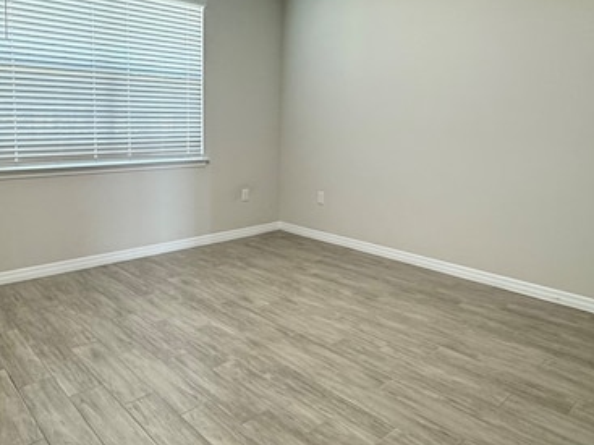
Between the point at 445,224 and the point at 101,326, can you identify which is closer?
the point at 101,326

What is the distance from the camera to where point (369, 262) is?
3712mm

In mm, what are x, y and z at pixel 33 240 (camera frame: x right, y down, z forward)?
(-1880, 109, 3125)

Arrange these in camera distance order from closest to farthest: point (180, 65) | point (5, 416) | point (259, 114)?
point (5, 416) < point (180, 65) < point (259, 114)

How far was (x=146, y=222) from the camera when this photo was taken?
3716 mm

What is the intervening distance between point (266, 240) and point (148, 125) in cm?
156

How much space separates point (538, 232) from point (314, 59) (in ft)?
7.94

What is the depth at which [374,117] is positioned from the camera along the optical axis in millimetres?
3722

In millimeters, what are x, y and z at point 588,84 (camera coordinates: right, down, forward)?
(1759, -845, 2628)

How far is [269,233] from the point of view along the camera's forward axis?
4601 mm

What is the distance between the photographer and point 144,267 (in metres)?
3.45

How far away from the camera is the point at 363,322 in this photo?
8.63 ft

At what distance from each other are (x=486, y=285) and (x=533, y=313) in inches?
18.0

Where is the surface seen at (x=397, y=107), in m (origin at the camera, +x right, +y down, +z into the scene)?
(0.82, -0.96, 3.56)

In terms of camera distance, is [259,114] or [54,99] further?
[259,114]

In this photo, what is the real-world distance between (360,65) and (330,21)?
553 millimetres

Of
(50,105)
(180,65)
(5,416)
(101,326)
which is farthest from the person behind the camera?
(180,65)

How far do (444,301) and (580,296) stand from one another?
0.82 meters

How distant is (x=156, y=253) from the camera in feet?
12.4

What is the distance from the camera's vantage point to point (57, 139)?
311 centimetres

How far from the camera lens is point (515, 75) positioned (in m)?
2.89

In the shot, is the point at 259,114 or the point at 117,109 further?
the point at 259,114

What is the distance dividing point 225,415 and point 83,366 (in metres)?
0.76
